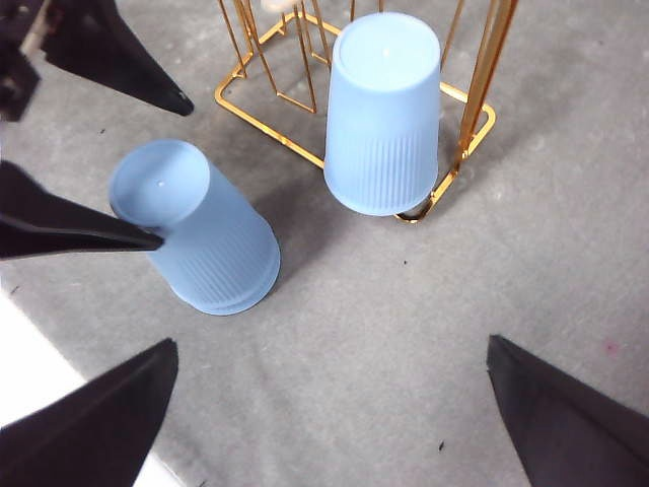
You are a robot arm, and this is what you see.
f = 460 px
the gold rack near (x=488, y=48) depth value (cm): 25.9
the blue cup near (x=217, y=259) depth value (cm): 27.8
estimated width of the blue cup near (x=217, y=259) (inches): 2.6
